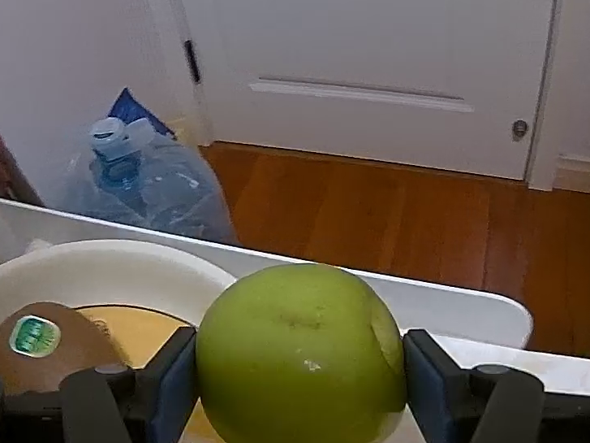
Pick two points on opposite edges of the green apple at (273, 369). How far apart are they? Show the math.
Real span ≈ 4.3 cm
Edge pixels: (197, 377), (403, 357)
Apparent span = sqrt((403 - 197)^2 + (377 - 357)^2) = 207 px
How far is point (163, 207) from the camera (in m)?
0.836
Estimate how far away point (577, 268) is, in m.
1.152
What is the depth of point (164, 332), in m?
0.262
